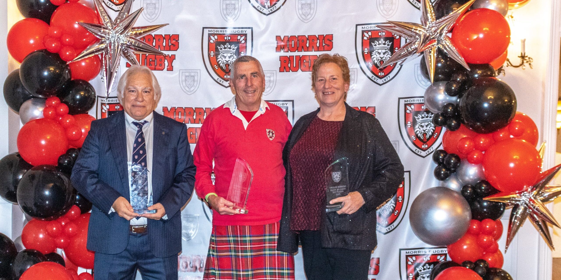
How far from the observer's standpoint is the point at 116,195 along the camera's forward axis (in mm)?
2410

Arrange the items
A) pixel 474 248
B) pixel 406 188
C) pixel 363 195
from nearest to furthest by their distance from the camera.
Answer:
pixel 363 195, pixel 474 248, pixel 406 188

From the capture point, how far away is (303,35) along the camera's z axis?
340 cm

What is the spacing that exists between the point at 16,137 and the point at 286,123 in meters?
2.11

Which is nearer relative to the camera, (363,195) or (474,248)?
(363,195)

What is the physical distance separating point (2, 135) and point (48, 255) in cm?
99

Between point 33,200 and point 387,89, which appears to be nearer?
point 33,200

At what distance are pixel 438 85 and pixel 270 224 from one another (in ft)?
4.73

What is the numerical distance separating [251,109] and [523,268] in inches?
90.9

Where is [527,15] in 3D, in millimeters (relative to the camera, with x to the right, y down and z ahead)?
(1800, -909, 3168)

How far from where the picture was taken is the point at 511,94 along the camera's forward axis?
8.64ft

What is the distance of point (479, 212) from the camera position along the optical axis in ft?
9.18

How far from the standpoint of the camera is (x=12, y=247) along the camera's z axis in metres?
2.95

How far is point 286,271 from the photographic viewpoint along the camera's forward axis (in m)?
2.67

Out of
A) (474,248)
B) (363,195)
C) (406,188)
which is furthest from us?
(406,188)

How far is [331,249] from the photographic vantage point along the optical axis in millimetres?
2404

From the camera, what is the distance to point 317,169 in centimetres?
247

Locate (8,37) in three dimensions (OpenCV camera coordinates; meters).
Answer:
(-1.87, -0.71, 2.99)

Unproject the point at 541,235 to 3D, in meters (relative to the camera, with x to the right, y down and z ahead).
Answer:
(1.67, 0.61, 2.78)

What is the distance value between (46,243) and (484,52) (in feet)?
10.1

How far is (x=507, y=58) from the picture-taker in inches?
125

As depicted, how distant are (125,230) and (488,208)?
7.28ft

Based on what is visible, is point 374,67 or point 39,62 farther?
point 374,67
